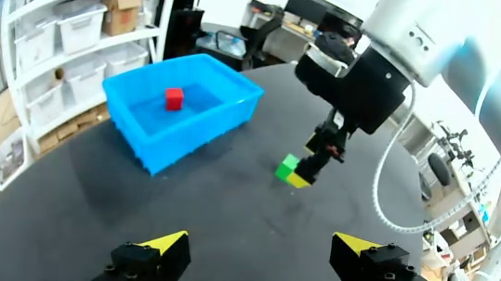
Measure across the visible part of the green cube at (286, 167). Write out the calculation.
Physical size ≈ 4.0 cm
Opposite edges: (280, 177), (294, 156)
Size in pixels = √((294 - 280)² + (177 - 156)²) = 25 px
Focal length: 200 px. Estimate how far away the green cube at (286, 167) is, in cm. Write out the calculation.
Distance from the camera = focal length · physical size / size in pixels = 200 · 4.0 / 25 = 32.0 cm
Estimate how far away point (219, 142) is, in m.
0.32
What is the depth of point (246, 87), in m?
0.33
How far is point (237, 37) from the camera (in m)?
1.32
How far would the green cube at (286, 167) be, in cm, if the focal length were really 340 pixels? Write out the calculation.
Distance from the camera = focal length · physical size / size in pixels = 340 · 4.0 / 25 = 54.4 cm
